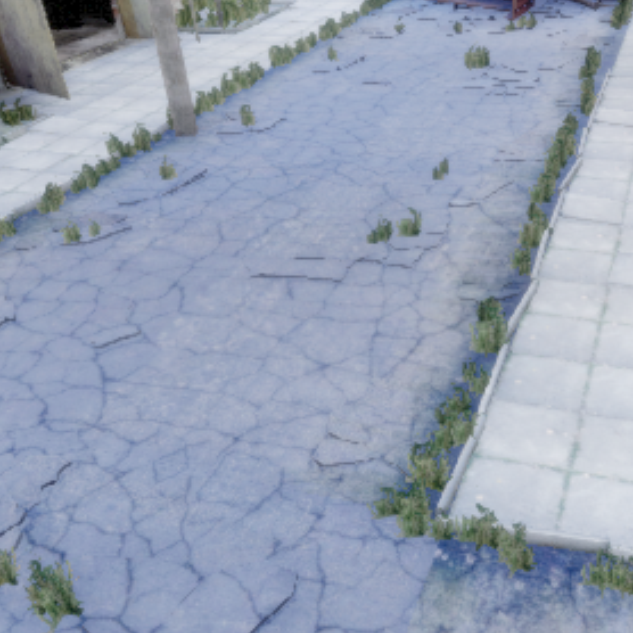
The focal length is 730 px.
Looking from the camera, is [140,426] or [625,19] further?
[625,19]

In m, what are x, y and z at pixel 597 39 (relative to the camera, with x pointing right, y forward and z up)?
(8.22, 22.16, 7.76)

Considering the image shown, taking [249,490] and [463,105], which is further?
[463,105]

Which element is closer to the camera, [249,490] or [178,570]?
[178,570]

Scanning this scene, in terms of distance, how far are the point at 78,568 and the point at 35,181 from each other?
1061 centimetres

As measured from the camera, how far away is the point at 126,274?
38.0ft

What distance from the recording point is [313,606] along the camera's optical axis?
5806mm

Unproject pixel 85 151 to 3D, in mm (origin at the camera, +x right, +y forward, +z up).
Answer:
(-4680, 16758, 3207)

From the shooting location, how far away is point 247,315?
33.4 feet

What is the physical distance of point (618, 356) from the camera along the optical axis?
8515mm

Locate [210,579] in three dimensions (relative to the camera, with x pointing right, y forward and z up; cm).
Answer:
(-92, 616, -230)

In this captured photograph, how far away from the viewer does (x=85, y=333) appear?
10.2 m

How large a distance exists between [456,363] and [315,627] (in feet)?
13.3

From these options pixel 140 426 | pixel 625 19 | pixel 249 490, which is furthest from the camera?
pixel 625 19

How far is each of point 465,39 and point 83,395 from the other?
60.7 feet

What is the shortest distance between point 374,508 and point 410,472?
0.52m

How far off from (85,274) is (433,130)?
821 cm

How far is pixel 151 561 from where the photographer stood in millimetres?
6389

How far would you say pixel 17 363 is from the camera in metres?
9.66

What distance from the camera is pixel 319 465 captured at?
289 inches

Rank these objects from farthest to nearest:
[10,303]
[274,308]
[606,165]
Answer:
[606,165] → [10,303] → [274,308]

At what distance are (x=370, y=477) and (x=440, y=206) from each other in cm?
686

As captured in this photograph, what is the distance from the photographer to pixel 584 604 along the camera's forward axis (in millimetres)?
5484
